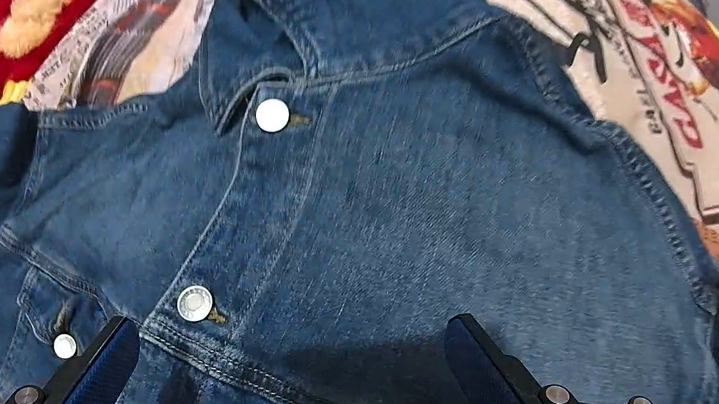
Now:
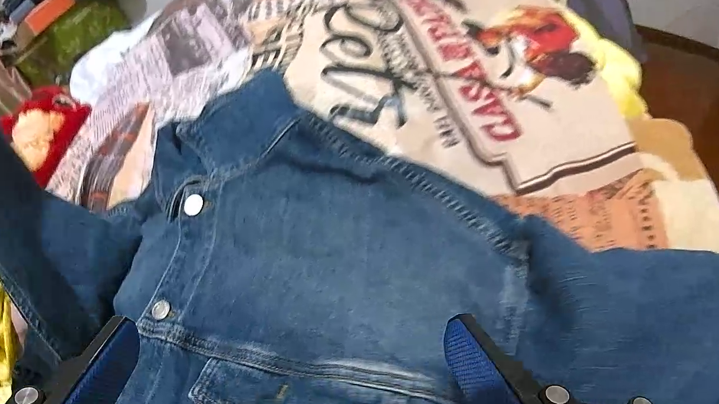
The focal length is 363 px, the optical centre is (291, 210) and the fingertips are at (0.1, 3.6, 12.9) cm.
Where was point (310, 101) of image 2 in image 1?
[492, 0]
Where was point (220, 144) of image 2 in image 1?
[336, 23]
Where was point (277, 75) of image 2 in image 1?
out of view
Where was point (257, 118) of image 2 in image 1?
out of view
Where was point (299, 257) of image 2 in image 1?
[473, 252]
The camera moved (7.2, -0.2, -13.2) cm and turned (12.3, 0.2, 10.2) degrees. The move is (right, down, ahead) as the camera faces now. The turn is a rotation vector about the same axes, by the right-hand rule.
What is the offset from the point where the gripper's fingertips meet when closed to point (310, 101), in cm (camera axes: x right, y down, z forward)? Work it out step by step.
Same point in image 1: (492, 0)
Lens distortion: too large to triangulate
Estimated depth ≈ 32.2 cm
Right of the camera ≈ 1.7 cm
Down from the camera ≈ -10.0 cm
Offset = (right, down, depth) − fingertips = (1.7, -10.0, 32.2) − (0.1, 3.6, 12.9) = (1.6, -13.6, 19.3) cm
Between the fingers? no
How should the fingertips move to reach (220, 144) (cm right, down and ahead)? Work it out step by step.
Same point in image 1: (336, 23)
Lens distortion: large, but it mostly cancels out here
With the camera's turn undone = (336, 23) rotated by (-12.3, -0.2, -10.2) degrees = (307, 108)
Parallax in x = 307 − 220 = 87 px
Pixels from centre = 307 − 291 = 16 px
Depth = (focal length × move right − pixels from centre × move ahead) ÷ parallax = (363 × 7.2 − 16 × (-13.2)) ÷ 87 = (2613.6 − (-211.2)) ÷ 87 = 2824.8 ÷ 87 = 32.5 cm
Right of the camera ≈ -6.5 cm
Down from the camera ≈ -6.0 cm
Offset = (right, down, depth) − fingertips = (-6.5, -6.0, 32.5) − (0.1, 3.6, 12.9) = (-6.6, -9.6, 19.6) cm
Between the fingers? no
